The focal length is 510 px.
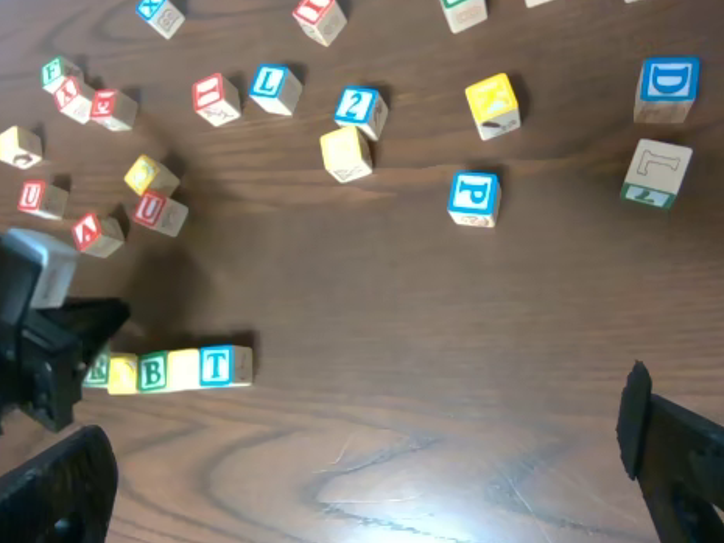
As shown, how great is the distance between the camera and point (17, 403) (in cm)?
32.9

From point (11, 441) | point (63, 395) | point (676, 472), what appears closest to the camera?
point (676, 472)

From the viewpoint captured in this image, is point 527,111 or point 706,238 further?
point 527,111

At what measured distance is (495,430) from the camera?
0.336 metres

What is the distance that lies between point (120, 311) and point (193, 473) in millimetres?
144

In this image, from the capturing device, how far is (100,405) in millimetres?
452

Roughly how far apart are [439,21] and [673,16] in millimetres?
169

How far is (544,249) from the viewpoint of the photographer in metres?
0.350

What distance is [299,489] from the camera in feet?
1.224

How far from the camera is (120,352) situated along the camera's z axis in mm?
457

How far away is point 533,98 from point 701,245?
15.3 cm

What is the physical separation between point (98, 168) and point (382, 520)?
17.09 inches

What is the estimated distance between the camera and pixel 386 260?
38.8cm

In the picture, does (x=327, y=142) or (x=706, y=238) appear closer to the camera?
(x=706, y=238)

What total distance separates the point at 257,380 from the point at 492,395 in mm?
182

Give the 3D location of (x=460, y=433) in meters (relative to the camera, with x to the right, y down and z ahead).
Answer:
(0.066, 0.109, 0.343)

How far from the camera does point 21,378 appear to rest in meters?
0.325

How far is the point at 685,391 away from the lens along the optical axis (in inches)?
12.00

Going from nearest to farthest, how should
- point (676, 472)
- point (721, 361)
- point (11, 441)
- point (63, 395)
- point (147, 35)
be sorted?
point (676, 472), point (721, 361), point (63, 395), point (11, 441), point (147, 35)

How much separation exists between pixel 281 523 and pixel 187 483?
8.9 centimetres

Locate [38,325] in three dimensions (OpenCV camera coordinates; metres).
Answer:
(-0.214, 0.036, 0.329)

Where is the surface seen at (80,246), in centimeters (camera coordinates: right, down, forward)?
(-26.0, -2.3, 46.1)

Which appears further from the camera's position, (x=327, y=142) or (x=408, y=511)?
(x=327, y=142)
